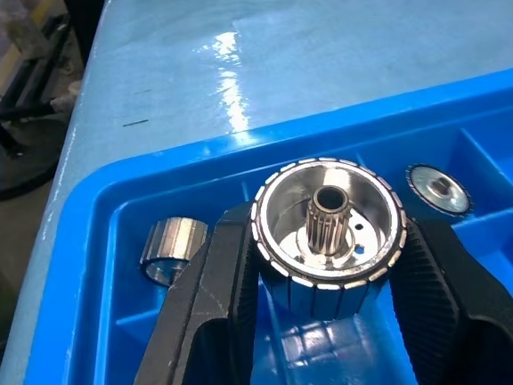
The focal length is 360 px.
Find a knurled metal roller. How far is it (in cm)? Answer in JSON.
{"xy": [327, 221], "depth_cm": 8.0}
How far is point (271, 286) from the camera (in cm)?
8.5
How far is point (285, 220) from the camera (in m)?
0.092
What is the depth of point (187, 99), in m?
0.282
